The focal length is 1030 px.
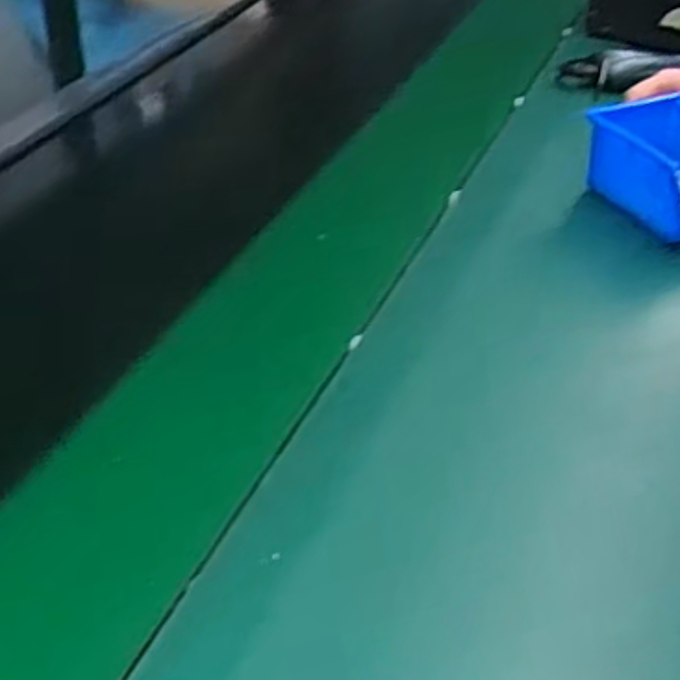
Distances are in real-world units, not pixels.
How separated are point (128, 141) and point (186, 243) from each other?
9.36 inches

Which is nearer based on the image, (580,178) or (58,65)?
(580,178)

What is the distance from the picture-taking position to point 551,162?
0.91 m

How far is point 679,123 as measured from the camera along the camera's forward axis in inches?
33.45

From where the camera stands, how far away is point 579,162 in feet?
2.88

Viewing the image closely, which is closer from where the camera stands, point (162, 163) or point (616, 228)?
point (616, 228)

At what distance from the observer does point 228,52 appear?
208.7 centimetres

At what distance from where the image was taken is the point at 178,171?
2.18m

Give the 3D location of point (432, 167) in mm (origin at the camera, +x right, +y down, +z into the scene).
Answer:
(85, -158, 957)

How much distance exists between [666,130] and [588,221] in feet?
0.32

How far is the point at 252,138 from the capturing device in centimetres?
210.1

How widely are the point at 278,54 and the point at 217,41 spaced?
0.401 ft

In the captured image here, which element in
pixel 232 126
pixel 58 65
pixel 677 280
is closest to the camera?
pixel 677 280

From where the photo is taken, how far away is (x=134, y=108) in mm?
2140

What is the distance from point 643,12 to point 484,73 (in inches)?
7.39

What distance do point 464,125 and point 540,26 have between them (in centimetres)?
27.3

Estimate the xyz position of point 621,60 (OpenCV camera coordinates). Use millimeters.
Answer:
(283, -280, 1044)

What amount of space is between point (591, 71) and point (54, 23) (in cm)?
95.1

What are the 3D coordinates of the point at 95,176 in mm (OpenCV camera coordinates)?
(-512, -340, 2198)

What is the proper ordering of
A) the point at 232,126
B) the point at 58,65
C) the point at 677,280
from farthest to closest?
the point at 232,126
the point at 58,65
the point at 677,280

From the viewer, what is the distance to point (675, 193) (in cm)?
79.4

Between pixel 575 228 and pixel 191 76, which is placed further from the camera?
pixel 191 76

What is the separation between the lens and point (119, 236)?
7.371ft
